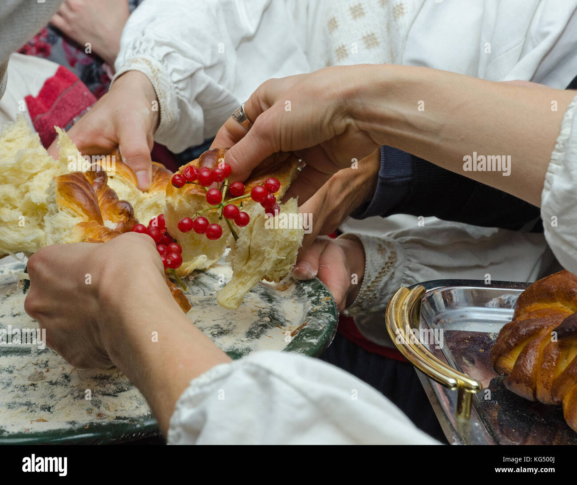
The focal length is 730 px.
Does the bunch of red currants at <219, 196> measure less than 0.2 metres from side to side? Yes
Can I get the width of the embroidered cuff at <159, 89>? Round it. 0.10 metres
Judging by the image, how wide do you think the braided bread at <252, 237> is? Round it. 0.14 metres
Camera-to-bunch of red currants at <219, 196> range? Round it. 0.69 metres
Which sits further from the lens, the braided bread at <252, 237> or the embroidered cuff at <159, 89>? The embroidered cuff
